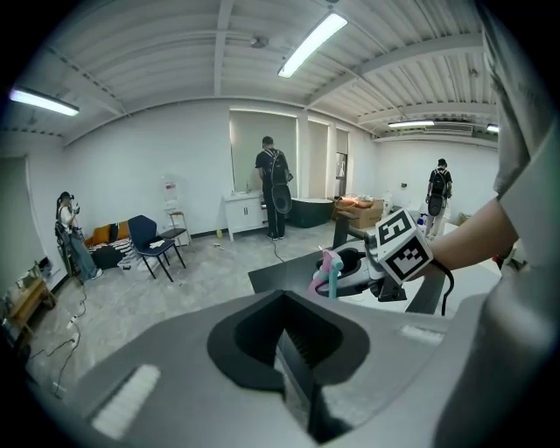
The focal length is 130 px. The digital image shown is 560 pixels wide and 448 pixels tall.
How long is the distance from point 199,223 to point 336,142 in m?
3.830

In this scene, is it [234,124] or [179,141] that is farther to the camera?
[234,124]

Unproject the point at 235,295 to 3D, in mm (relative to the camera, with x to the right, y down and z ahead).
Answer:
(-463, 722, 1219)

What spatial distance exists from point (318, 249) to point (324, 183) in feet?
7.345

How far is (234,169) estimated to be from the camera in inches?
94.33

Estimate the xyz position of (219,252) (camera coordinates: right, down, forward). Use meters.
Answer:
(-0.966, 0.430, 1.928)

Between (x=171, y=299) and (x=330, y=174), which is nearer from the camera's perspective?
(x=171, y=299)

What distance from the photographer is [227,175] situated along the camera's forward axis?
233.1cm

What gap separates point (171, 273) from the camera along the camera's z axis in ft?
4.582

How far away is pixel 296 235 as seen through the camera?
2.404 m

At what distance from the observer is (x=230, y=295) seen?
1.213 metres

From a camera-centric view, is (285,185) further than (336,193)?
No

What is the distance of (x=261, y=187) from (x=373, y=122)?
3.649 metres

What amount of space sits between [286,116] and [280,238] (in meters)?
2.645

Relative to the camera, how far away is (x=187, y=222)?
7.343 feet

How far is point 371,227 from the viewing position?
2643mm

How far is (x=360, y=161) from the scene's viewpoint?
11.445ft
